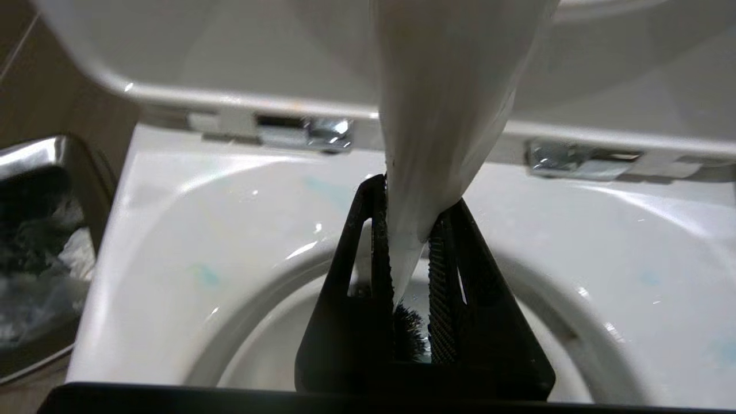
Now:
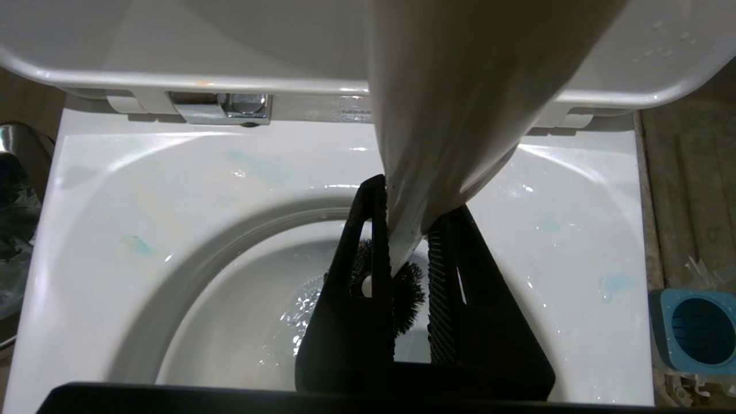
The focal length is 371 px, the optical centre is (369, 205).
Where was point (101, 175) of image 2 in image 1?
[171, 196]
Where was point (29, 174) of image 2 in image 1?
[73, 187]
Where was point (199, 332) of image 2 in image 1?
[248, 370]
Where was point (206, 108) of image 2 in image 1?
[288, 133]
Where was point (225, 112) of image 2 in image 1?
[308, 138]
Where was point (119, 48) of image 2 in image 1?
[217, 66]
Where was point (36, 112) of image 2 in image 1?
[84, 126]
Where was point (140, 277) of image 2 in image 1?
[204, 309]
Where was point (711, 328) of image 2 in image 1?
out of view
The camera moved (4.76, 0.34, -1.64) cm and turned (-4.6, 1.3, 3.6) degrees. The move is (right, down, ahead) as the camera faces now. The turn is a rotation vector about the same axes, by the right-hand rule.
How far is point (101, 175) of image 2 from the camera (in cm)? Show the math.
Same point in image 1: (171, 196)
Lens distortion: small
Without the rotation = (171, 196) rotated by (4.6, -1.3, -3.6) degrees = (158, 179)
Parallax in x = 158 - 101 = 57 px
Pixels from centre = 158 - 369 = -211 px
Depth = (focal length * move right - pixels from centre * move ahead) / parallax = (371 * 4.76 - (-211) * (-1.64)) / 57 = (1765.96 - 346.04) / 57 = 1419.92 / 57 = 24.9 cm
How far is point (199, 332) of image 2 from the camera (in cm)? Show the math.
Same point in image 1: (248, 370)
Lens distortion: small
Without the rotation = (248, 370) rotated by (4.6, -1.3, -3.6) degrees = (252, 344)
Parallax in x = 252 - 199 = 53 px
Pixels from centre = 252 - 369 = -117 px
Depth = (focal length * move right - pixels from centre * move ahead) / parallax = (371 * 4.76 - (-117) * (-1.64)) / 53 = (1765.96 - 191.88) / 53 = 1574.08 / 53 = 29.7 cm
